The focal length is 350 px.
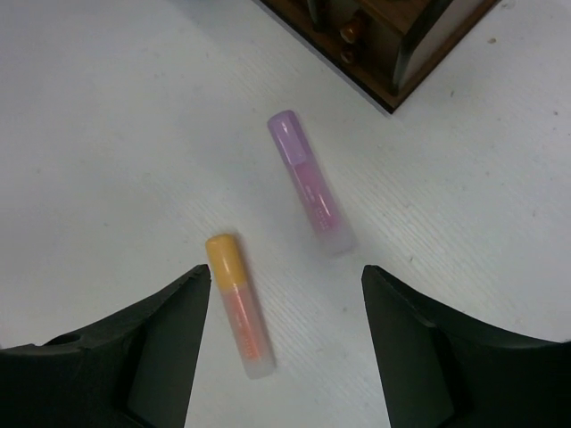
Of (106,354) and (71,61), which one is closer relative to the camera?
(106,354)

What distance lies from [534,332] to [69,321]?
0.387m

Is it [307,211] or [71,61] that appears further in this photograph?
[71,61]

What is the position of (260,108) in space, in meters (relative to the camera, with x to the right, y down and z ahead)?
(-0.024, -0.089, 0.289)

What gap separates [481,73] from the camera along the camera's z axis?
0.260 m

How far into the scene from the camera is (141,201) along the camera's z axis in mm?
307

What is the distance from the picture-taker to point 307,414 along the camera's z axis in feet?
0.919

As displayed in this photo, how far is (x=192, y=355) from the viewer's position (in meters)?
0.123

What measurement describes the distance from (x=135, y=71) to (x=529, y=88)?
0.320 metres

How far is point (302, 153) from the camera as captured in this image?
0.270 metres

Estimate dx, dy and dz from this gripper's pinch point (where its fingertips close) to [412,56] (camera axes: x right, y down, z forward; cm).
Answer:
(7.1, -11.3, 4.6)

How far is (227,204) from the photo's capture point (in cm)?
29.3

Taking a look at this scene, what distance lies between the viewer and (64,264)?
0.320 m

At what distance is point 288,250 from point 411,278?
98mm

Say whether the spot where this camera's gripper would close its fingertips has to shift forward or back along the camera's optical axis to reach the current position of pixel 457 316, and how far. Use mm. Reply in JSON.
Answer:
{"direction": "back", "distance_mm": 58}

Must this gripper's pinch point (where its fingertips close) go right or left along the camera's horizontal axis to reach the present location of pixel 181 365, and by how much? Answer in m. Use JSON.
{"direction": "left", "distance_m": 0.032}

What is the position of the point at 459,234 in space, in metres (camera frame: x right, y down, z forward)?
(0.127, 0.013, 0.262)

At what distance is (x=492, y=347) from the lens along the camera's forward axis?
5.9cm

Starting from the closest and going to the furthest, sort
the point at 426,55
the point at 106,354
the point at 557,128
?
the point at 106,354
the point at 426,55
the point at 557,128

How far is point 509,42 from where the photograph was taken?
257 millimetres

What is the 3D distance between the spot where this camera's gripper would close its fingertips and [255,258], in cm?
14.3

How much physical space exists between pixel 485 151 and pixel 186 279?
238 millimetres

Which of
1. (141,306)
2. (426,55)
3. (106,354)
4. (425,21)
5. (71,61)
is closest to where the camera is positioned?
(106,354)

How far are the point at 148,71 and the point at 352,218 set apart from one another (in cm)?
21.9

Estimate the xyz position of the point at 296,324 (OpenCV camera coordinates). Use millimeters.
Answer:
(5, 87, 282)

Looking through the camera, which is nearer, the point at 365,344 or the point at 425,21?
the point at 425,21

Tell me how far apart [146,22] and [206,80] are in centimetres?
8.0
